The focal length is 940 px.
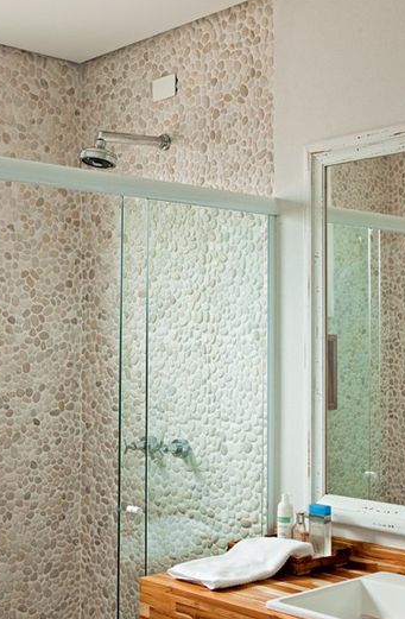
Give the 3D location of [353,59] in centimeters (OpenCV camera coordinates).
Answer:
(45, -74, 289)

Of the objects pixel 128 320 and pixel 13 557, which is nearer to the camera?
pixel 128 320

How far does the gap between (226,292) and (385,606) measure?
1.08 metres

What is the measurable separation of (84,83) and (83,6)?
2.30ft

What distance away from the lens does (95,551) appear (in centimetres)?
375

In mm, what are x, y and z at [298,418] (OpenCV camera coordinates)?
(311, 353, 3014)

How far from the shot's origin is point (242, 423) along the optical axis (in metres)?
3.02

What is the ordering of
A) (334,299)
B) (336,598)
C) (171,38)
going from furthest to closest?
1. (171,38)
2. (334,299)
3. (336,598)

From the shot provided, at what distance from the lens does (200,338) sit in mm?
2888

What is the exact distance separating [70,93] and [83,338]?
1.01 metres

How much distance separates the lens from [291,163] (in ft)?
10.1

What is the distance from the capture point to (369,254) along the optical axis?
285cm

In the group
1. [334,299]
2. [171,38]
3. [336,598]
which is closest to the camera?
[336,598]

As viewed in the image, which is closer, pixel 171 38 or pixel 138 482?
pixel 138 482

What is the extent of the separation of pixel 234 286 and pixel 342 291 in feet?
1.14

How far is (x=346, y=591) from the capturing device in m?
2.50

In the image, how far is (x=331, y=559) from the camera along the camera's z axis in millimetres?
2709

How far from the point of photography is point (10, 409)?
11.9ft

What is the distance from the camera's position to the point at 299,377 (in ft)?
9.91

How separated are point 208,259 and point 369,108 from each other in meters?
0.65

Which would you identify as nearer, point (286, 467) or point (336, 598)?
point (336, 598)

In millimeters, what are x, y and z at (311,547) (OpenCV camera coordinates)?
(319, 692, 2693)

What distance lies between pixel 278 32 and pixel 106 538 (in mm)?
2002
